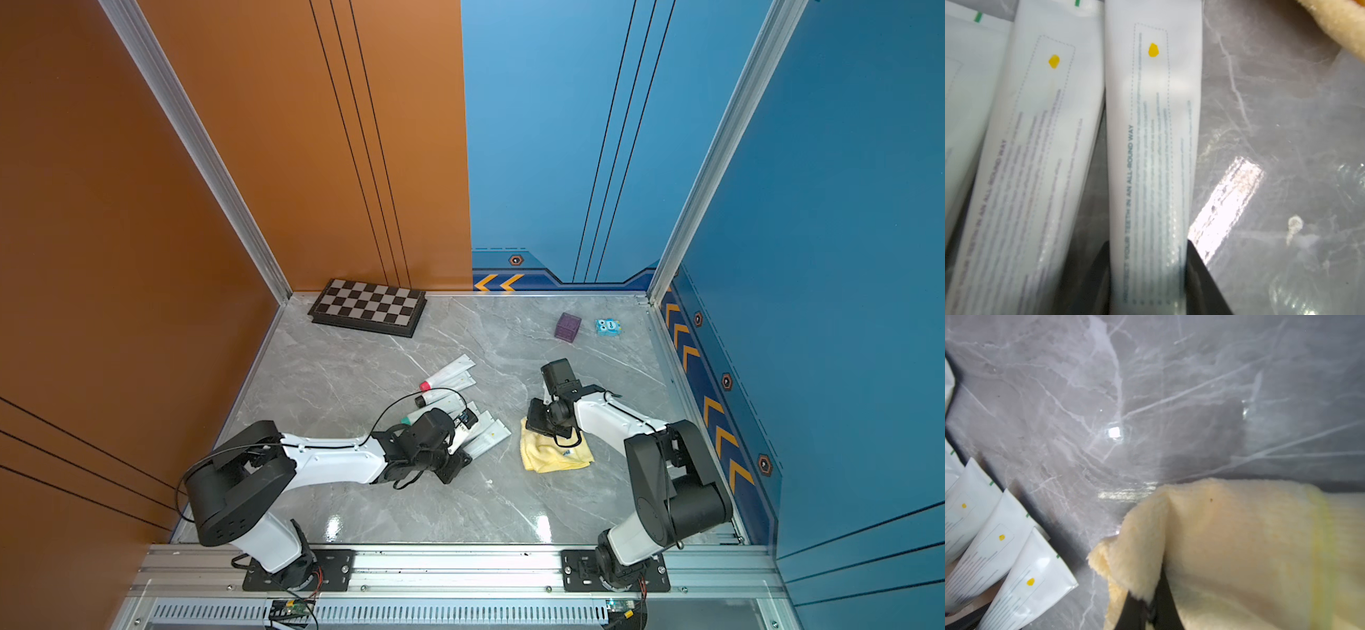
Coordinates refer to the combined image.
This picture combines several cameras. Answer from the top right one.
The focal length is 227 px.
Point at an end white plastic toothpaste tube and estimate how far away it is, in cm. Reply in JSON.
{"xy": [1153, 135], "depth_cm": 10.0}
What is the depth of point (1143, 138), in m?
0.099
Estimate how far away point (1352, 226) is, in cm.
11.8
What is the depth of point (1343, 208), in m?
0.119
